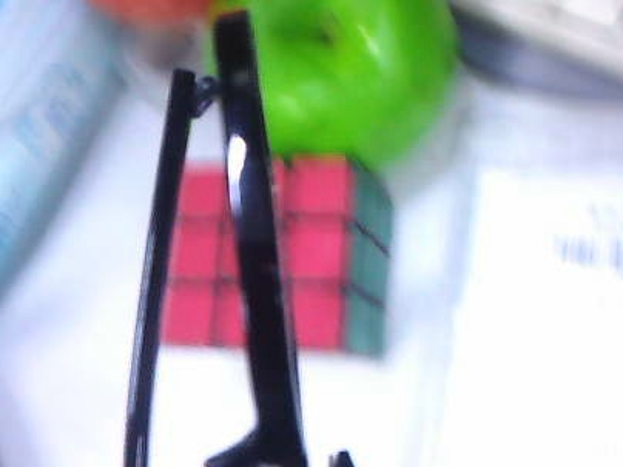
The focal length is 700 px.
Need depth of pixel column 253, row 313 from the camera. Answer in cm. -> 9.7
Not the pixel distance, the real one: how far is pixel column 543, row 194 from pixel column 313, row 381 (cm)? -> 10.2
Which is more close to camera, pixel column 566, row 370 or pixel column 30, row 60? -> pixel column 566, row 370
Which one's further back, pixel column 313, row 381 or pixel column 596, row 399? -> pixel column 313, row 381
